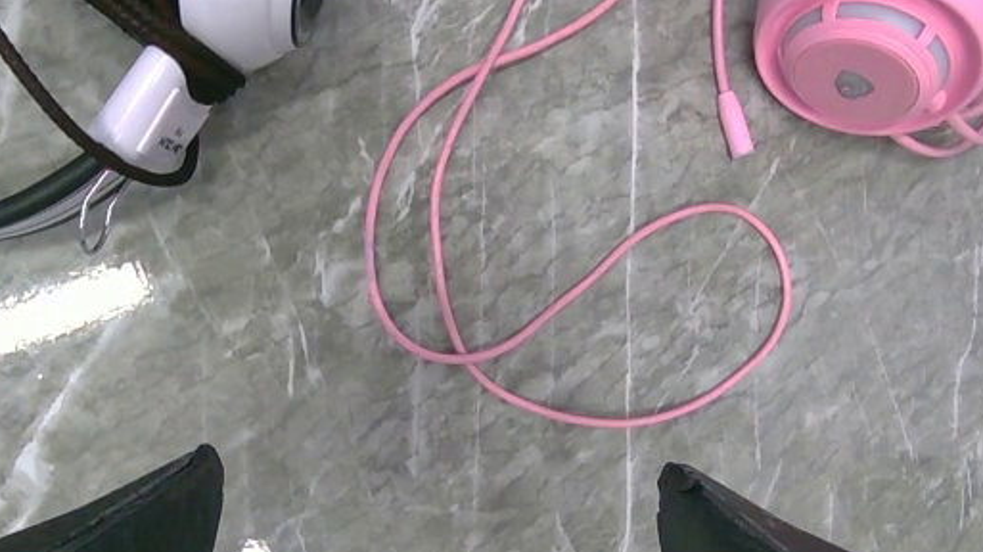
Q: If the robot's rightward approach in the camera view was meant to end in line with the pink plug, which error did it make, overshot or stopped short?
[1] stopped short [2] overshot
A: [1]
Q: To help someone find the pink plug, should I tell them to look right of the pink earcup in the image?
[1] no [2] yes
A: [1]
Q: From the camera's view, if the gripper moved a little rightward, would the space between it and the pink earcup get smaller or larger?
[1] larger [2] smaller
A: [2]
